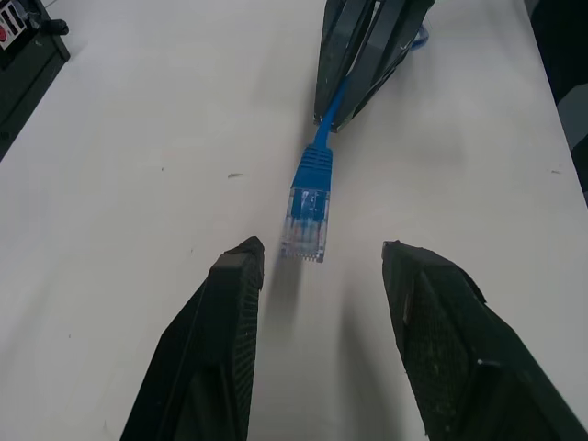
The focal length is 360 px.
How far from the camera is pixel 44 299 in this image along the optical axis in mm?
143

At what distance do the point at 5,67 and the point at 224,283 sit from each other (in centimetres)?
22.3

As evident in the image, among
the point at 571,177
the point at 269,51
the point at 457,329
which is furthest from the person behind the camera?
the point at 269,51

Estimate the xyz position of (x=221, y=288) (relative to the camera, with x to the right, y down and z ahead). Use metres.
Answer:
(-0.015, 0.013, 0.075)

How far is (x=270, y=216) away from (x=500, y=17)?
24.2cm

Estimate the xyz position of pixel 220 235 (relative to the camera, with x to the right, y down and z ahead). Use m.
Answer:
(-0.033, 0.005, 0.159)

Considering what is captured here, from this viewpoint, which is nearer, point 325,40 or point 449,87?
point 325,40

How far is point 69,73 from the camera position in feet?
0.81

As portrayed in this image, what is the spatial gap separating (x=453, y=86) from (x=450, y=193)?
8.6 centimetres

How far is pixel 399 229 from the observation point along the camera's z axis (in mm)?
157

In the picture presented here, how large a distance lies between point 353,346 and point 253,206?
0.08m

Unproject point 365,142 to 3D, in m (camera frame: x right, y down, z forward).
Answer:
(0.037, -0.042, 0.190)

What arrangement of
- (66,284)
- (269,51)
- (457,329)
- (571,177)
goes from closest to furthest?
(457,329), (66,284), (571,177), (269,51)

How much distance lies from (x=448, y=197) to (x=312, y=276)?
7.5cm

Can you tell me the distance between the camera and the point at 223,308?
7.0 cm

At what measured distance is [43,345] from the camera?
132 mm

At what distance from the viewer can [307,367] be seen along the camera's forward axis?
0.12 metres

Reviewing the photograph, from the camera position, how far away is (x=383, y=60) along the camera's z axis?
0.401 feet

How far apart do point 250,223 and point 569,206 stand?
14.5 centimetres

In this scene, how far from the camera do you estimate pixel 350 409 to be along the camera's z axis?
0.384 ft

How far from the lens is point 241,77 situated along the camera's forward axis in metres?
0.23

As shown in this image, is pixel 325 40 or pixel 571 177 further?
pixel 571 177

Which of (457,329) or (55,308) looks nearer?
(457,329)
